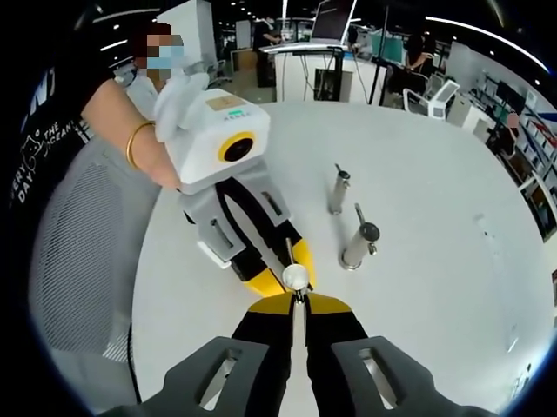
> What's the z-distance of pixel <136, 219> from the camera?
Looks like 23.5 centimetres.
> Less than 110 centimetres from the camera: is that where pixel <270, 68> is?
no
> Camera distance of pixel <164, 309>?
I'd say 15.5 centimetres.
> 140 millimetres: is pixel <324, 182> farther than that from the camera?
yes
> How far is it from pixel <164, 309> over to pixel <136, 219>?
Around 17.4 centimetres.
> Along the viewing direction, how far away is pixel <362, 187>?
Pixel <362, 187> sits about 25.9 centimetres away.
